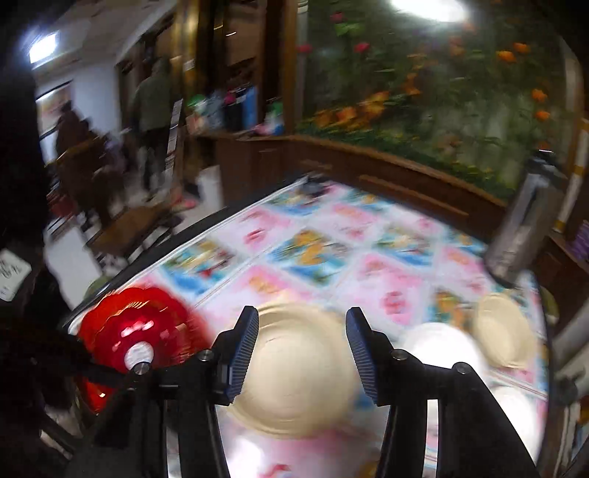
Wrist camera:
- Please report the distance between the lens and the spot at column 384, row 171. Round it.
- 116cm
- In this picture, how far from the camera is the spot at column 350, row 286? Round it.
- 36cm
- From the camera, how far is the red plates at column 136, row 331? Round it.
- 25cm
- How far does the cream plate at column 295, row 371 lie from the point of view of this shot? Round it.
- 23cm
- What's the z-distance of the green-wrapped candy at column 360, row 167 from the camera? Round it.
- No green-wrapped candy in view, so I can't say.
